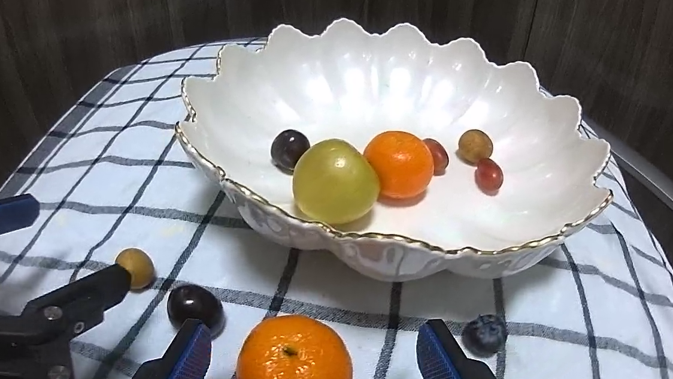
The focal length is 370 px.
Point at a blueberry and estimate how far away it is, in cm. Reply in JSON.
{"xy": [486, 334], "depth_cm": 15.8}
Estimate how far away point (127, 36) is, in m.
0.48
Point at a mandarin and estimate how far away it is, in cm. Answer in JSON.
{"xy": [293, 369], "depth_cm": 12.7}
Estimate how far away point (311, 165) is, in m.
0.19
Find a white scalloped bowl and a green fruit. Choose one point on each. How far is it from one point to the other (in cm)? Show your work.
White scalloped bowl: at (346, 82), depth ≈ 31.8 cm
Green fruit: at (336, 188), depth ≈ 18.6 cm
Difference in the image plane ≈ 11.2 cm
Depth difference = 31.8 − 18.6 = 13.2 cm
Total distance = √(difference in the image plane² + depth difference²) = √(11.2² + 13.2²) = 17.3 cm
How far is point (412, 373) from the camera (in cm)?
15.8
